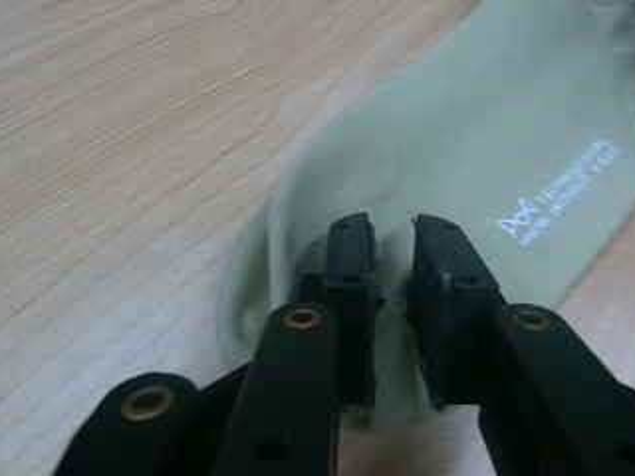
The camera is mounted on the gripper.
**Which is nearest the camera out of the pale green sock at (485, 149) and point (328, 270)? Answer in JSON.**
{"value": "point (328, 270)"}

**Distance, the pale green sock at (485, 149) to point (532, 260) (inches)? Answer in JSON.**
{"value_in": 1.2}

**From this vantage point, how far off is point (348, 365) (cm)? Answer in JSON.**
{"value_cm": 7.5}

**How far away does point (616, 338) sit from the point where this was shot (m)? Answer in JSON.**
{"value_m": 0.106}

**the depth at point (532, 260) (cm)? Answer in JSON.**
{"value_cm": 9.6}

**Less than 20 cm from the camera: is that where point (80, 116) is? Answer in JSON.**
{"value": true}

